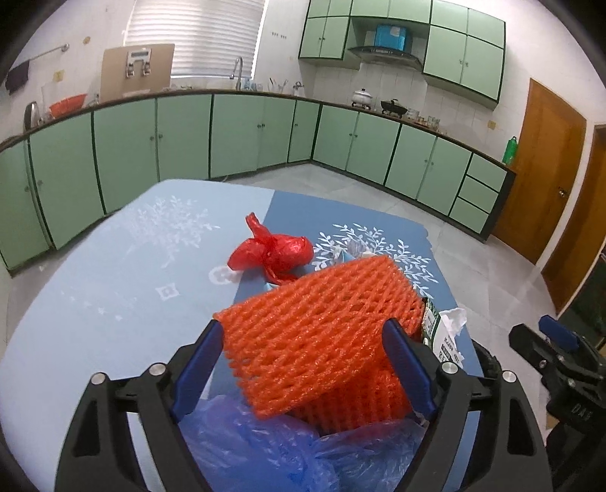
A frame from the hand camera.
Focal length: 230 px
The spot at pixel 266,173 is farther from the camera than the spot at pixel 222,181 by 30 centimeters.
In camera coordinates, the spot at pixel 225,218 has a depth of 35 centimeters.
In this photo, of the spot at pixel 301,355 and the spot at pixel 471,218, the more distant one is the spot at pixel 471,218.
Of the spot at pixel 425,232 and the spot at pixel 447,406, the one nearer the lens is the spot at pixel 447,406.
